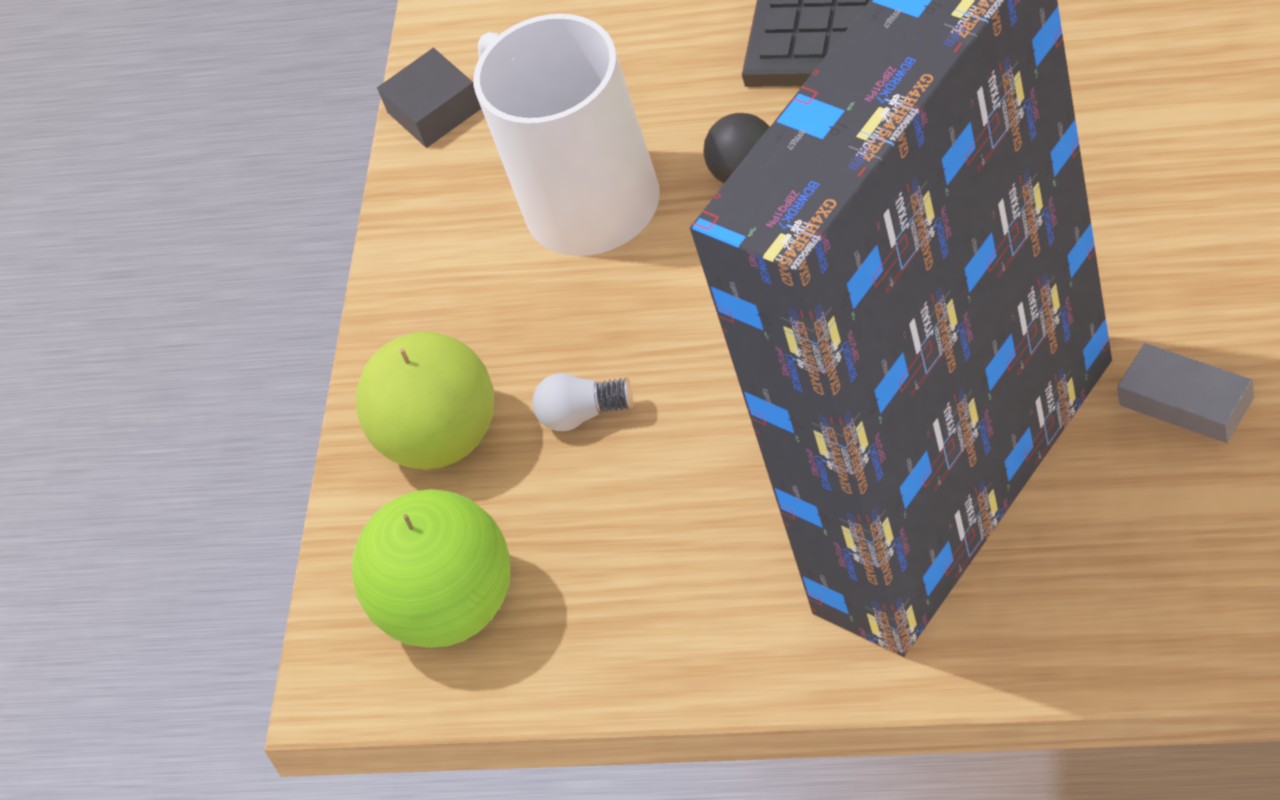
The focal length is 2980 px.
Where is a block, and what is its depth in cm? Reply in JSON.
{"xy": [1185, 392], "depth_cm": 143.2}
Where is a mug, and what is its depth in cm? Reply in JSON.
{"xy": [575, 152], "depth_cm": 152.5}
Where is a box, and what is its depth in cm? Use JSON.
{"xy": [910, 297], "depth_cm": 126.1}
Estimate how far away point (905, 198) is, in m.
1.22
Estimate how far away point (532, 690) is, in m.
1.43
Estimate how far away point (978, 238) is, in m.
1.29
